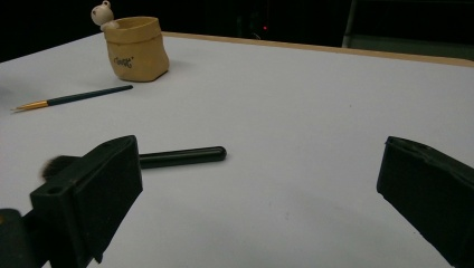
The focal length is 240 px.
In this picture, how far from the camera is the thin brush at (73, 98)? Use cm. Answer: Looks like 32.4cm.
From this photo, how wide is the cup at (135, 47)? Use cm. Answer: It measures about 8.0cm.
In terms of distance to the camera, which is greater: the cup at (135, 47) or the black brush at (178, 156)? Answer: The cup is deeper.
